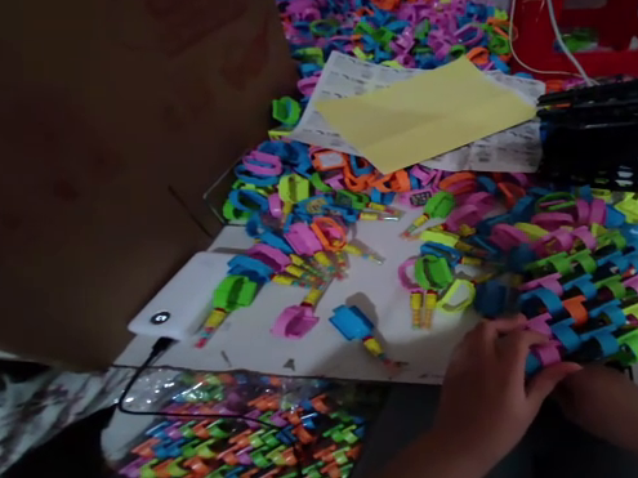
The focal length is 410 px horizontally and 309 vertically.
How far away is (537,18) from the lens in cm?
66.1

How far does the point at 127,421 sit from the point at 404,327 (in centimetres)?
67.6

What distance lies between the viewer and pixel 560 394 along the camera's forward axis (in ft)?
0.980

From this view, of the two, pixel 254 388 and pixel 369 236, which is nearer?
pixel 369 236

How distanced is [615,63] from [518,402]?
860 mm

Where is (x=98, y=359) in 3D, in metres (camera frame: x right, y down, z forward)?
(-0.217, 0.169, 0.517)

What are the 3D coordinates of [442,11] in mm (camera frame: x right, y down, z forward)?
(260, -652, 870)

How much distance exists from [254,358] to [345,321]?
11.3cm

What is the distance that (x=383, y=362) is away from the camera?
43.2 cm

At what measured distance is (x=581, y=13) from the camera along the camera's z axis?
91.9cm

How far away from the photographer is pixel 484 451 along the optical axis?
0.836ft

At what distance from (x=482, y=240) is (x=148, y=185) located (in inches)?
14.88

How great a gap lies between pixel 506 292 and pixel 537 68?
64.7 cm

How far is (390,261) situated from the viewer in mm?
536

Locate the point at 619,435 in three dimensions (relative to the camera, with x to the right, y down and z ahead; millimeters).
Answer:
(207, 189, 232)

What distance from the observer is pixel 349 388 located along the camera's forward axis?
2.377 feet

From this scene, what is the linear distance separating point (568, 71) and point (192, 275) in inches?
31.25

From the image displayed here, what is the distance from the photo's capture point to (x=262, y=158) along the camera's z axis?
2.155 feet

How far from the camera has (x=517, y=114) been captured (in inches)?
25.00
